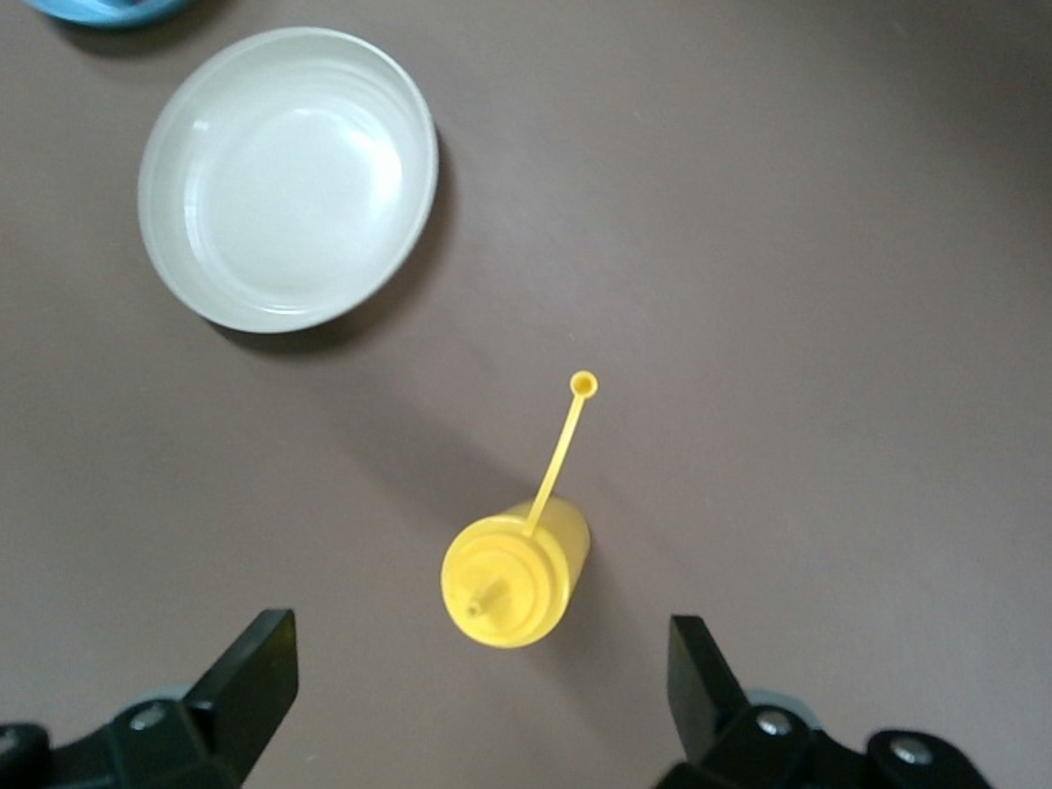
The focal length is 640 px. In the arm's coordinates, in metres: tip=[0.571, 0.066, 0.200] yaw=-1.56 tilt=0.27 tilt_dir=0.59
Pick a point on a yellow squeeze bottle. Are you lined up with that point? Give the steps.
Yellow squeeze bottle: at (513, 574)
Spot straight below the gripper: (520, 590)
Error right in the image ≈ -0.003 m
Error up in the image ≈ 0.005 m
Image right, in the arm's axes = (cos(yaw), sin(yaw)) = (cos(-1.56), sin(-1.56)) = (0.011, -1.000)
Image up, in the arm's axes = (-sin(yaw), cos(yaw)) = (1.000, 0.011)
Move = error right × image right + error up × image up = -0.003 × (0.011, -1.000) + 0.005 × (1.000, 0.011) = (0.005, 0.003) m
New position = tip + move = (0.571, 0.066) + (0.005, 0.003) = (0.576, 0.069) m
Length of the move = √(0.005² + 0.003²) = 0.006 m
Lined up (within 0.02 m)? 0.006 < 0.02, so yes
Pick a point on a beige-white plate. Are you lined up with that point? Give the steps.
Beige-white plate: at (286, 179)
Spot straight below the gripper: (520, 590)
Error right in the image ≈ -0.179 m
Error up in the image ≈ 0.233 m
Image right, in the arm's axes = (cos(yaw), sin(yaw)) = (cos(-1.56), sin(-1.56)) = (0.011, -1.000)
Image up, in the arm's axes = (-sin(yaw), cos(yaw)) = (1.000, 0.011)
Move = error right × image right + error up × image up = -0.179 × (0.011, -1.000) + 0.233 × (1.000, 0.011) = (0.231, 0.182) m
New position = tip + move = (0.571, 0.066) + (0.231, 0.182) = (0.802, 0.248) m
Length of the move = √(0.231² + 0.182²) = 0.294 m
Lined up (within 0.02 m)? 0.294 ≥ 0.02, so no
